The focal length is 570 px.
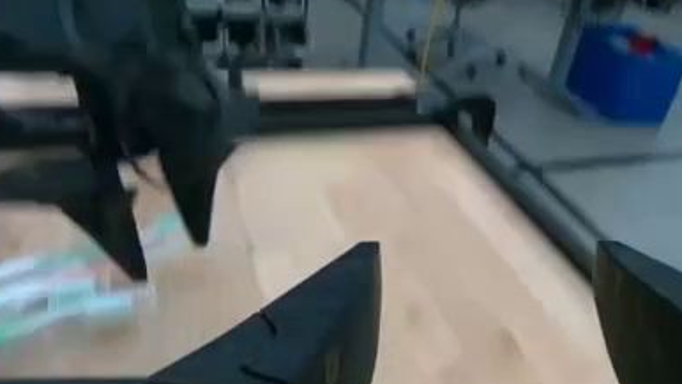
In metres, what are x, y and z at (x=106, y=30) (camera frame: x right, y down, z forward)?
(-0.112, -0.079, 0.295)

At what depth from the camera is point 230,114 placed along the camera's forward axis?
35.8 cm

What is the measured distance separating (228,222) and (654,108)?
9.936 feet

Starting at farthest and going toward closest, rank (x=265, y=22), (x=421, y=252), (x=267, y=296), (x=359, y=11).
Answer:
(x=359, y=11)
(x=265, y=22)
(x=421, y=252)
(x=267, y=296)

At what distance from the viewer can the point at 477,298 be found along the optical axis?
1.665ft

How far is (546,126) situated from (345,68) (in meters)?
1.069

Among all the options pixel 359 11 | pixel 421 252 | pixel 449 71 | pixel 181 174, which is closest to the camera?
pixel 181 174

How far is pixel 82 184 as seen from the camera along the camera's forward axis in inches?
13.30

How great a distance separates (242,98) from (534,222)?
38.0 centimetres

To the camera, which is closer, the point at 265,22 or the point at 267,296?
the point at 267,296

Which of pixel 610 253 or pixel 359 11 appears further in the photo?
pixel 359 11

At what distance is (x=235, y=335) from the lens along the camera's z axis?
71 mm

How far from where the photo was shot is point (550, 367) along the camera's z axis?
0.448m

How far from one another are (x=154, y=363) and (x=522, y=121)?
263.9cm

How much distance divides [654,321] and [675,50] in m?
3.383

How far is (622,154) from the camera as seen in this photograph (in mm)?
2624

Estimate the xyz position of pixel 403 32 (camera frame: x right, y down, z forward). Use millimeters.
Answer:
(400, -1003, 3538)

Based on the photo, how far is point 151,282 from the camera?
495mm

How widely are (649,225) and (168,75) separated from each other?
2.236 m

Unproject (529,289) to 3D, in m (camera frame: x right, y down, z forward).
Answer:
(0.178, 0.092, 0.524)

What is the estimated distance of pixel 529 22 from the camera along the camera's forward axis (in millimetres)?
3984

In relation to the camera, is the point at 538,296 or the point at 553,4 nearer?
the point at 538,296

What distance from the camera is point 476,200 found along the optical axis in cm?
64.0
